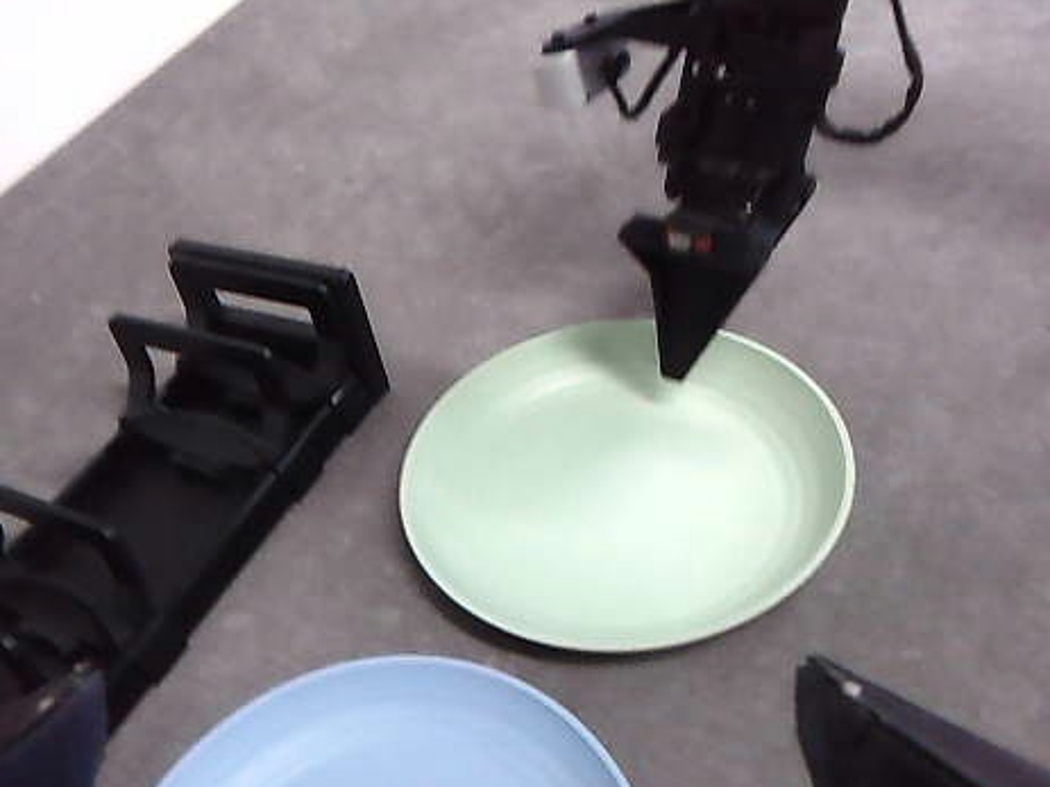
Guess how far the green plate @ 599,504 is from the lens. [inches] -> 18.7 in
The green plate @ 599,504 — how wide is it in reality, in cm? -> 20.0 cm
